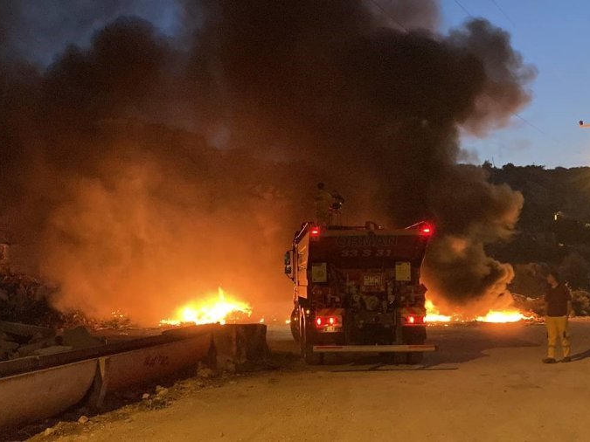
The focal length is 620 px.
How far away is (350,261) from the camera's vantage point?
1152cm

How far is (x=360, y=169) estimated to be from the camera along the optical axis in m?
23.3

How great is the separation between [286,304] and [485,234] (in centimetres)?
800

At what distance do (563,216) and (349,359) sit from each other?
4708 centimetres

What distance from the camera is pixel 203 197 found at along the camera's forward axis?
25323mm

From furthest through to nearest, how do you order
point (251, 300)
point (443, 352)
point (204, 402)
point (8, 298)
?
1. point (251, 300)
2. point (8, 298)
3. point (443, 352)
4. point (204, 402)

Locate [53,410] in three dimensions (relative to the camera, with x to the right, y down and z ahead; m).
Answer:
(-2.65, 2.09, 6.78)

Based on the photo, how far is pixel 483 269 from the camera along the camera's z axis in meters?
21.4

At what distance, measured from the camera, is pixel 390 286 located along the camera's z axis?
1139 cm

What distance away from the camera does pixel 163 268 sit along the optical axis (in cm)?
2379

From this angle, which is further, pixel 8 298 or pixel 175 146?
pixel 175 146

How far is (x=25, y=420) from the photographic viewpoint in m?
6.35

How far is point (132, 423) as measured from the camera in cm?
670

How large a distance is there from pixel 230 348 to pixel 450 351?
4869 mm

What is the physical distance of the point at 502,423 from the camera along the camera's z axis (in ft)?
20.5

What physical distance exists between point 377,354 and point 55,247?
48.9ft

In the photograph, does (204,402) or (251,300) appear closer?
(204,402)

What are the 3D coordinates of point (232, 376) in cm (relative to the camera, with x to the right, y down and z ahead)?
(-102, 253, 1000)

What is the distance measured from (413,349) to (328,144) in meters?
14.5

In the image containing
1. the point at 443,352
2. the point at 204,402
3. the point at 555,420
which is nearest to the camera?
the point at 555,420

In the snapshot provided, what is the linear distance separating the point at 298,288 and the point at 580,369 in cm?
570

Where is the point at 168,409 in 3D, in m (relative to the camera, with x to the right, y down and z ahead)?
(-1.53, 2.27, 7.43)

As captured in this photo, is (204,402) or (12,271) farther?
(12,271)
